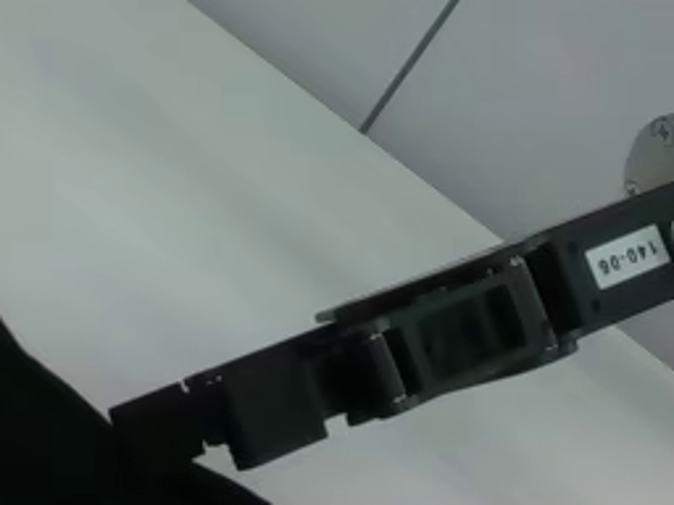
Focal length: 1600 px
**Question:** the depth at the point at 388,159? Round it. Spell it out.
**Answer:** eighty-three centimetres

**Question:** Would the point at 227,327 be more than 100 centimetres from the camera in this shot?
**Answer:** no

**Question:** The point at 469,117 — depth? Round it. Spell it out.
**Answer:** eighty-five centimetres

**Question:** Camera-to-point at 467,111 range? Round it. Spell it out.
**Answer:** eighty-five centimetres

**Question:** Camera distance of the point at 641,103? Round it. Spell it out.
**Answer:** eighty-two centimetres

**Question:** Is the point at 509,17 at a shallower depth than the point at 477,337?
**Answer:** no

